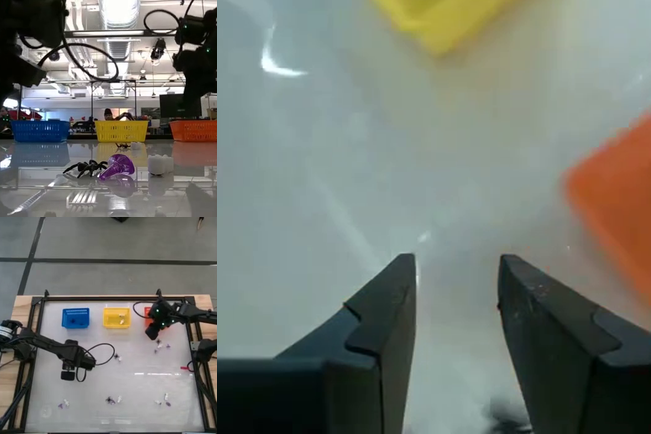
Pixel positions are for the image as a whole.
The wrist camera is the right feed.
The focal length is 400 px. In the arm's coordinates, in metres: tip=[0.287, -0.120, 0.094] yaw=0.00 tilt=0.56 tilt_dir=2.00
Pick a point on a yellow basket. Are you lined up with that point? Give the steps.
Yellow basket: at (438, 14)
Where the gripper would land: (498, 275)
Gap right in the image ≈ -0.016 m
Gap up in the image ≈ 0.103 m
Image right, in the arm's axes = (cos(yaw), sin(yaw)) = (cos(0.00), sin(0.00)) = (1.000, 0.000)
Image up, in the arm's axes = (-sin(yaw), cos(yaw)) = (0.000, 1.000)
Move = gap right · image right + gap up · image up = -0.016 · (1.000, 0.000) + 0.103 · (0.000, 1.000) = (-0.016, 0.103) m
Goal = tip + move = (0.287, -0.120) + (-0.016, 0.103) = (0.271, -0.017) m
Distance to move = √((-0.016)² + 0.103²) = 0.104 m
Lined up (within 0.02 m)? 0.104 ≥ 0.02, so no
